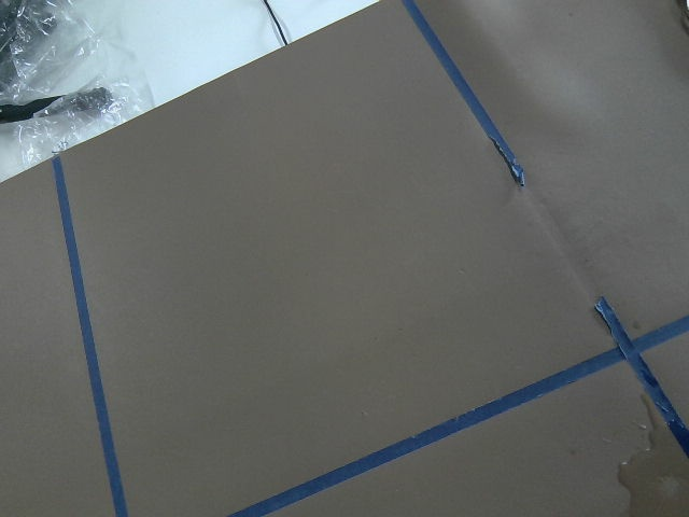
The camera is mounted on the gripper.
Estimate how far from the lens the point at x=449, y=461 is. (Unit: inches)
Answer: Roughly 14.2 in.
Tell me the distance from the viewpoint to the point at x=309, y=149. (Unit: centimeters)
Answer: 46.9 cm, roughly.
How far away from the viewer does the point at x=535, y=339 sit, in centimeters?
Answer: Maybe 37.5 cm.
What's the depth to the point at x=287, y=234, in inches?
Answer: 17.5 in from the camera.
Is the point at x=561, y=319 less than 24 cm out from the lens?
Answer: No.
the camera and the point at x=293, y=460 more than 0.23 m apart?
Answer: Yes.
